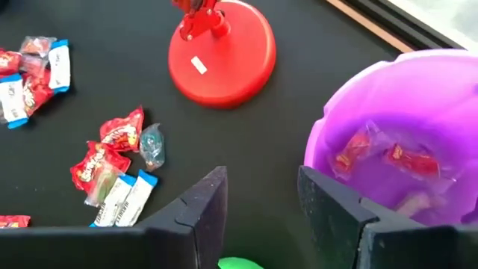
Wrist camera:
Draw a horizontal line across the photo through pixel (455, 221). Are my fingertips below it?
no
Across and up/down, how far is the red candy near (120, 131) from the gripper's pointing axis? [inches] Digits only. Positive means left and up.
+7.3, -2.3
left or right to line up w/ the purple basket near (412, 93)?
right
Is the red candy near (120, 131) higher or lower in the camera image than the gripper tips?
higher
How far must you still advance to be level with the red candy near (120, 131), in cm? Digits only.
22.5
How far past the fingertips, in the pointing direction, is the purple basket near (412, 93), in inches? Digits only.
4.6
